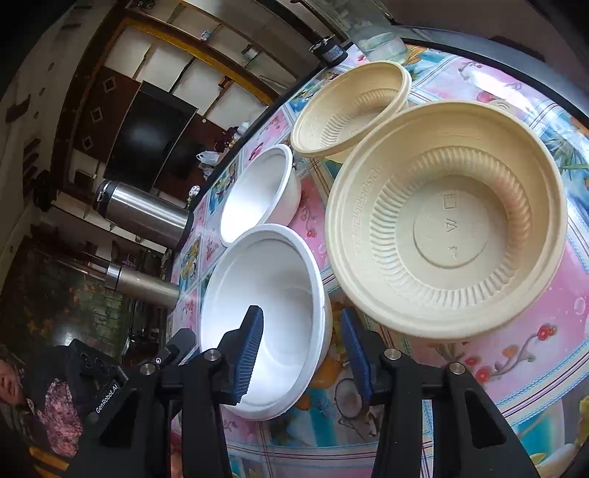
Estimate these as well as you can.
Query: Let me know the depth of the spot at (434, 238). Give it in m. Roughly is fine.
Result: 0.13
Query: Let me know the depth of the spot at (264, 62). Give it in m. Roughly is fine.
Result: 1.46
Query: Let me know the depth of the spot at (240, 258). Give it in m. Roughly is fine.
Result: 0.20
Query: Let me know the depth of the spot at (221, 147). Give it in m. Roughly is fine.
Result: 2.03
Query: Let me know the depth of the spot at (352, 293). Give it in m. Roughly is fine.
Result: 0.11
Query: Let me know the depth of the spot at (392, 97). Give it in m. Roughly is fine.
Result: 0.19
